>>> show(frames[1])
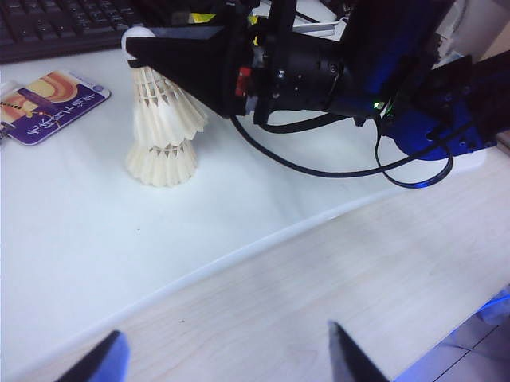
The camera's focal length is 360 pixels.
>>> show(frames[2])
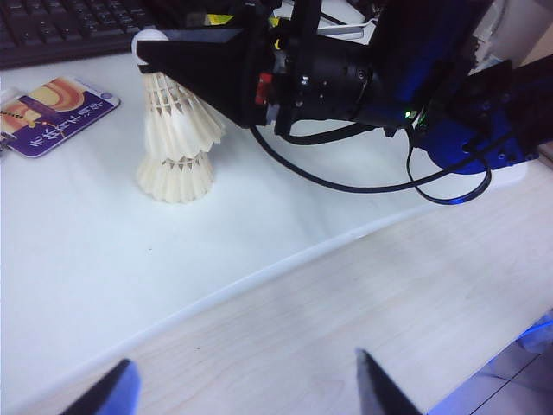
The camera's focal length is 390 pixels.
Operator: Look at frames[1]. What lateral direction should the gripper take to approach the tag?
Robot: left
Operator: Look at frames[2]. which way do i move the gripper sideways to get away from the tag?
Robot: right
